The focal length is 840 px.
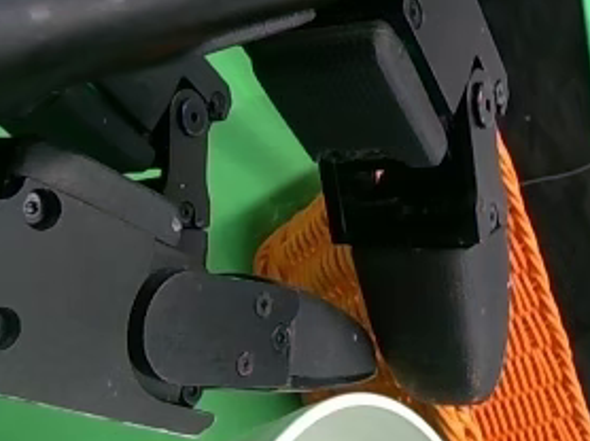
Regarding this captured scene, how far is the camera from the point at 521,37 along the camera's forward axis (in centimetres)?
90.2

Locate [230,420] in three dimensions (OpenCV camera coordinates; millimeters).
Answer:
(-25, 80, 339)

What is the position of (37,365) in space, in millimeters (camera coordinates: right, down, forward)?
(-27, 15, 90)

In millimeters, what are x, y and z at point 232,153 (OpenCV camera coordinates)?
(-28, -31, 385)

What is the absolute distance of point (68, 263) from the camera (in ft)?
0.31

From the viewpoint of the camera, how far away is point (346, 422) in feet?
0.87

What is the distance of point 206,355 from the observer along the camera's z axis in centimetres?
10.8

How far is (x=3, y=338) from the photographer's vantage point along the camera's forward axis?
8.9cm

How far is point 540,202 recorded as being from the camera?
94.6 centimetres

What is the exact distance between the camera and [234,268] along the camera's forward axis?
14.66 inches

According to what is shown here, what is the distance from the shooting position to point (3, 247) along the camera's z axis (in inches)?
3.42

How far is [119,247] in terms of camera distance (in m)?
0.10

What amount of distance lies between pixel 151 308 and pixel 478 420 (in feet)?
1.41

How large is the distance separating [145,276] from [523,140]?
2.895ft
